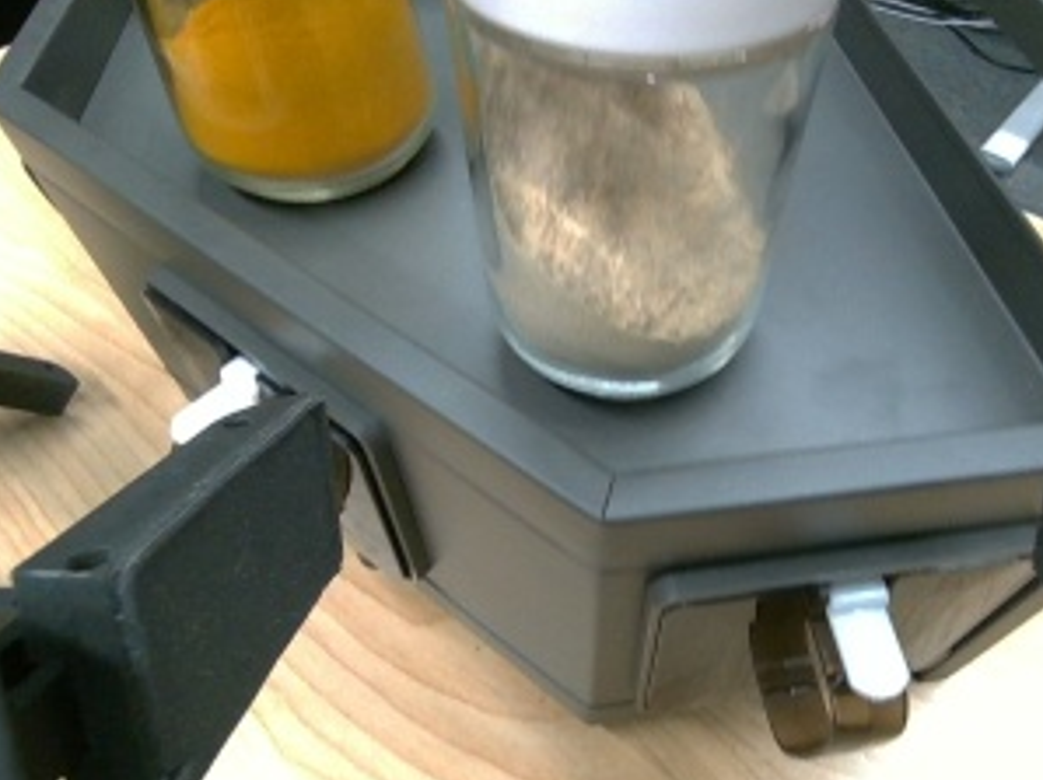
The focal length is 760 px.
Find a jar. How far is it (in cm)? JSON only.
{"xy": [281, 29], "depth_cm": 18.3}
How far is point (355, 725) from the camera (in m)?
0.221
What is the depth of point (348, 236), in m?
0.214
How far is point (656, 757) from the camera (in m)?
0.218
